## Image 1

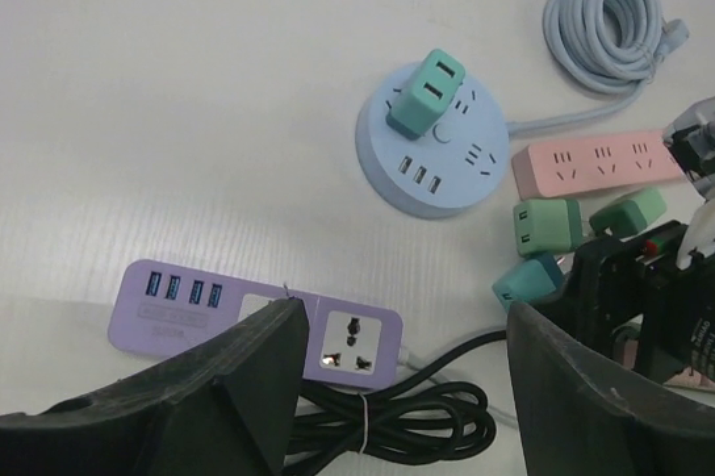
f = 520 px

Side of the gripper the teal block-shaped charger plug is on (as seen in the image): right
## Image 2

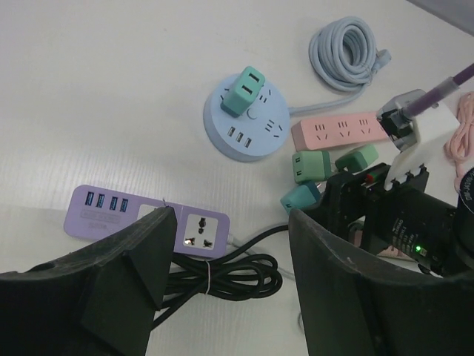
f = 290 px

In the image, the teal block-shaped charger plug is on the right.
